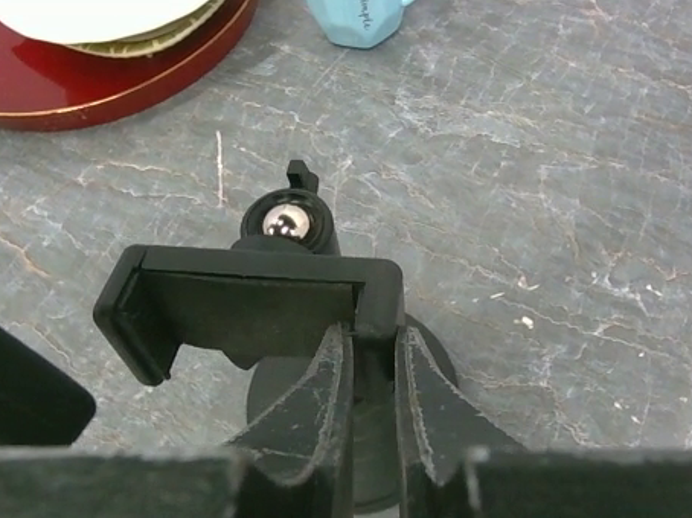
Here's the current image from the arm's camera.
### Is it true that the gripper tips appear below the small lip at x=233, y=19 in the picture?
yes

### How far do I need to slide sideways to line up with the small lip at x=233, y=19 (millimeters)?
111 mm to the left

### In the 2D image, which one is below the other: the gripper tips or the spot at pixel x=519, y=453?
the spot at pixel x=519, y=453

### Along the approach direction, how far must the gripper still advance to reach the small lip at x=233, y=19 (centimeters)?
~35 cm

